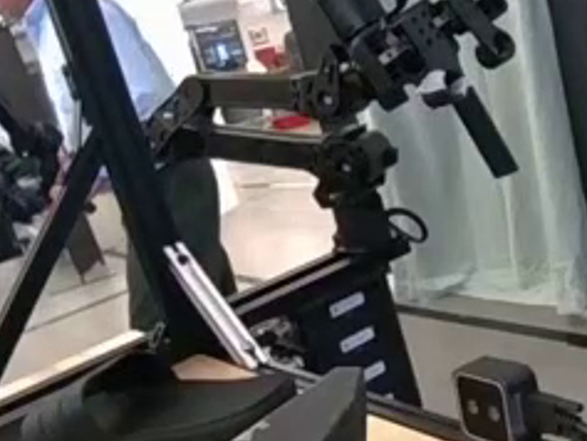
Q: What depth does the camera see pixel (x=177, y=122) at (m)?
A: The camera is 0.931 m from pixel (x=177, y=122).
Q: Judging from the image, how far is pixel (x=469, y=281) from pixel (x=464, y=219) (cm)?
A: That's roughly 24.6 cm.
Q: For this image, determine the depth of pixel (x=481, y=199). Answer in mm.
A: Pixel (x=481, y=199) sits about 2757 mm away.
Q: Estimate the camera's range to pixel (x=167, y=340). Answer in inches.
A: 31.6 in from the camera.
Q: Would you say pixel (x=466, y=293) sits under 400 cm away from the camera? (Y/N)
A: Y
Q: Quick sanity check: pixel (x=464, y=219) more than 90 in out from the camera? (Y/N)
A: Y
